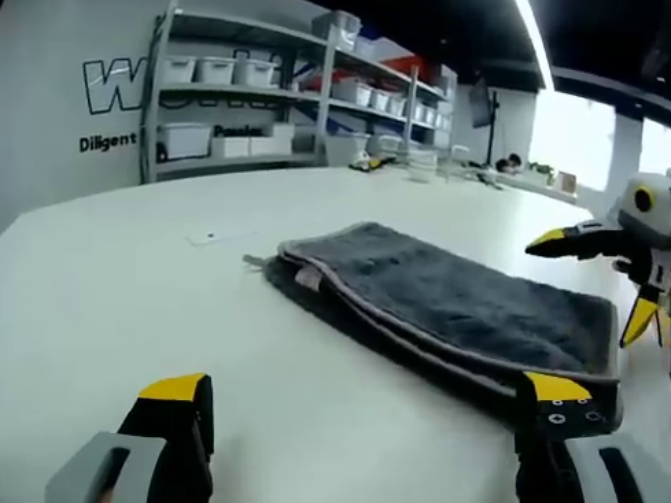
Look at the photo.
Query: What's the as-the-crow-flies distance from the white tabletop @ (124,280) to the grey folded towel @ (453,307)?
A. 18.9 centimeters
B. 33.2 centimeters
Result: B.
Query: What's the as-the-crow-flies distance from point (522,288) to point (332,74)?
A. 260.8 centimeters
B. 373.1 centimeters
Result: B.
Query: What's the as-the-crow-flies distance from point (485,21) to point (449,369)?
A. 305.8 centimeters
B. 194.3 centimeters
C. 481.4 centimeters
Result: C.
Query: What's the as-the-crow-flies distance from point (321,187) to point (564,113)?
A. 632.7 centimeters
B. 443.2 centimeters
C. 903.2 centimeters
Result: A.
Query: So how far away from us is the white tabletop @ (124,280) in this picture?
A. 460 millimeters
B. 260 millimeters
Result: B.
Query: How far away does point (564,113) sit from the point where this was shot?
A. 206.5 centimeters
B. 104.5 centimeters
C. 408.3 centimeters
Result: C.
